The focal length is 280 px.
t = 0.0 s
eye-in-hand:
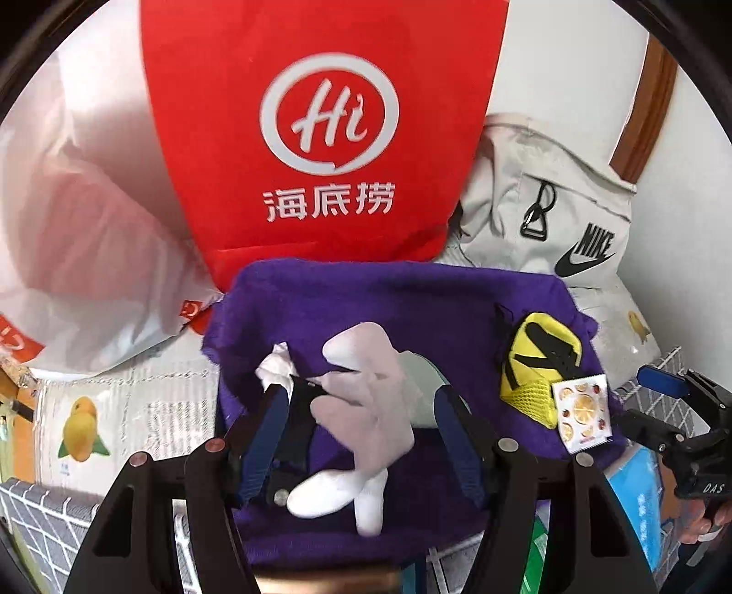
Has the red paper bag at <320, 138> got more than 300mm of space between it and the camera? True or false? false
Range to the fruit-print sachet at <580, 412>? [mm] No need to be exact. roughly 173mm
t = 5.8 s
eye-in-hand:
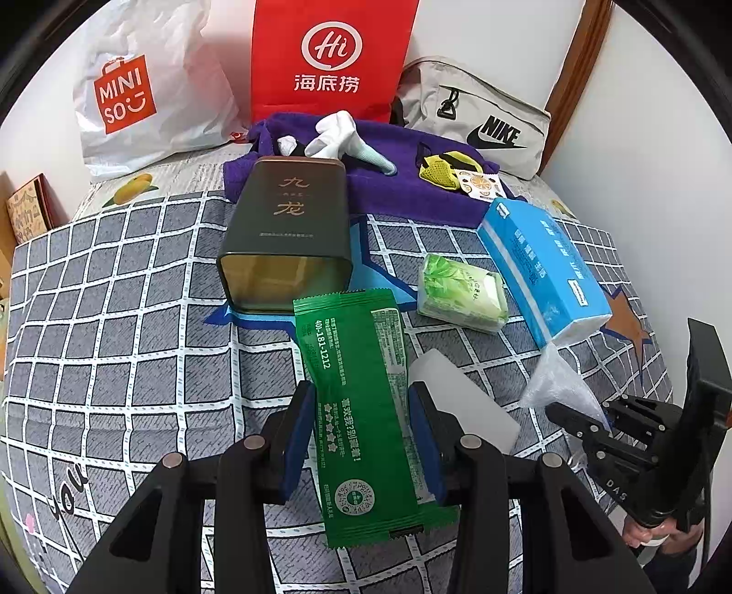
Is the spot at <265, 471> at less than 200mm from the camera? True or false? true
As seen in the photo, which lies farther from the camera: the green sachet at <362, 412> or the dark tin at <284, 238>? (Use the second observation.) the dark tin
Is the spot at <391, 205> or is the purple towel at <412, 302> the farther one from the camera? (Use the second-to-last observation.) the purple towel at <412, 302>
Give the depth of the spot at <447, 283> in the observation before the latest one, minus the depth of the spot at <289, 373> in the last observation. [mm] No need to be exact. 73mm
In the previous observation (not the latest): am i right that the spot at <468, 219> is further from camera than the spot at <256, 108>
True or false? true
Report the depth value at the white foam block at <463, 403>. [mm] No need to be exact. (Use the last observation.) roughly 149mm
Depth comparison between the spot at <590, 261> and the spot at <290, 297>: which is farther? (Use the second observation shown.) the spot at <590, 261>
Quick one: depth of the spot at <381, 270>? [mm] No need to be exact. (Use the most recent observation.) roughly 230mm
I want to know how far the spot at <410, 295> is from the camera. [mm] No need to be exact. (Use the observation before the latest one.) roughly 246mm
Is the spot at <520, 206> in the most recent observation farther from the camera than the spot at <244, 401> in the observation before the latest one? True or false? true
